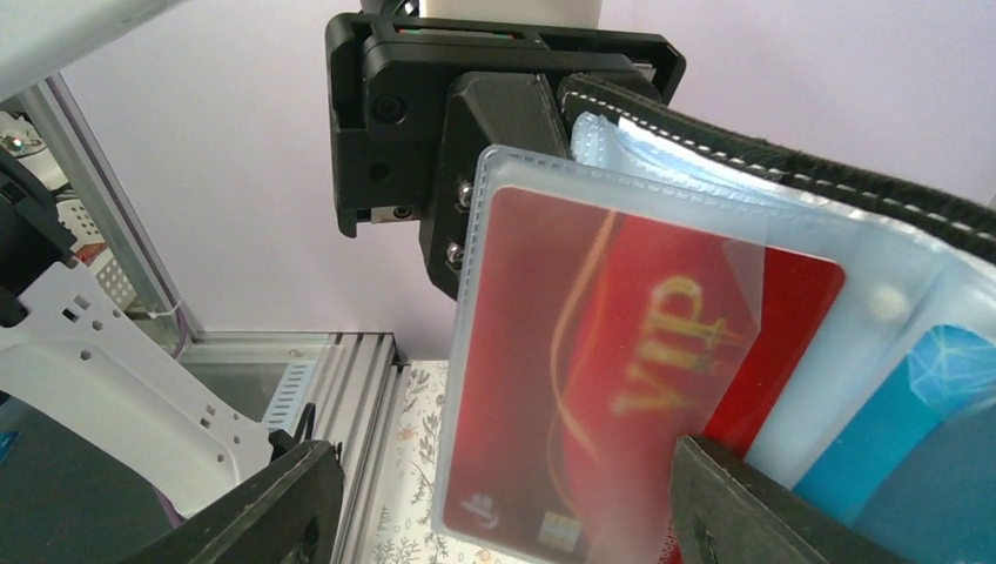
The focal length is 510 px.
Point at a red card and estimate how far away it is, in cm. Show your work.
Location: (617, 340)
Endpoints: (468, 359), (759, 427)
Apparent size = sqrt((759 - 468)^2 + (427 - 359)^2) = 299 px
Physical size: about 5.1 cm
Depth = focal length * physical size / apparent size = 510 * 5.1 / 299 = 8.7 cm
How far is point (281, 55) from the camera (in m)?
0.488
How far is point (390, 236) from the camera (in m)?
0.613
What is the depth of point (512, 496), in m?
0.103
